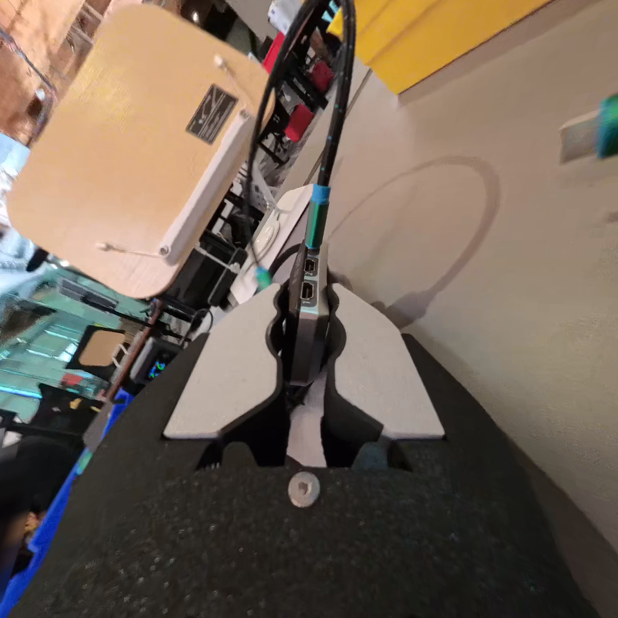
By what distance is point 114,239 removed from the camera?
329 millimetres

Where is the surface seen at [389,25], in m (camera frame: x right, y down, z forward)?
(0.076, -0.267, 0.245)

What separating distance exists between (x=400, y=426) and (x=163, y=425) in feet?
0.191

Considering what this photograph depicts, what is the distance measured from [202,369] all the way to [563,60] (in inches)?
10.25

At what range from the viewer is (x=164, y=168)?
329 millimetres

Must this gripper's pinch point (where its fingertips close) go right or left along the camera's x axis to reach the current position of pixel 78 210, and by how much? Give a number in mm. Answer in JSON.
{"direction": "left", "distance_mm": 290}

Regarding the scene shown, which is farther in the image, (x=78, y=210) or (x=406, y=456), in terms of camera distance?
(x=78, y=210)

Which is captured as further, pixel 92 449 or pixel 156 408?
pixel 92 449

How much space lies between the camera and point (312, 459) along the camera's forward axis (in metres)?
0.170

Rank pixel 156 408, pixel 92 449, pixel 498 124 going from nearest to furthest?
pixel 156 408 < pixel 498 124 < pixel 92 449

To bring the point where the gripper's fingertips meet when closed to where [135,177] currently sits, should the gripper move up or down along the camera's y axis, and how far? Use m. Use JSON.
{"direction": "up", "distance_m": 0.157}

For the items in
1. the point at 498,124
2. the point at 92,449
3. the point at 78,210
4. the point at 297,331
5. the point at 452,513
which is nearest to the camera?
the point at 452,513

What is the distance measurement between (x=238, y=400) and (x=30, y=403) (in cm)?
709.1

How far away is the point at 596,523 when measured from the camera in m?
0.076

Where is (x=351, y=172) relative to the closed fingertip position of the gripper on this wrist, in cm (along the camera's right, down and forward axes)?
(5.5, -16.1, 18.1)

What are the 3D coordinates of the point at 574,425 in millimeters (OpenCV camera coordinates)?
(90, 40, 88)

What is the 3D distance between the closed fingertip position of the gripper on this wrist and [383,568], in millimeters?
115

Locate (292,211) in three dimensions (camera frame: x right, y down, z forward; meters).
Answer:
(-0.028, -0.163, 0.432)

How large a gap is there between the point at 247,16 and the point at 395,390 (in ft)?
24.761

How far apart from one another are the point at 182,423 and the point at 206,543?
0.028 m

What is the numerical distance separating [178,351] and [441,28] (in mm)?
523

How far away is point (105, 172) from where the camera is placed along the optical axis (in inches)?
12.96

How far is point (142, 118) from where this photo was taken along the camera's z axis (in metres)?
0.330

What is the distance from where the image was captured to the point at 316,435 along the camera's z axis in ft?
0.576

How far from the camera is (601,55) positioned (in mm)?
138

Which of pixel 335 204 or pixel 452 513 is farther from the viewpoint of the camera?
pixel 335 204

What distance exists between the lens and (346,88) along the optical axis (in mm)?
101
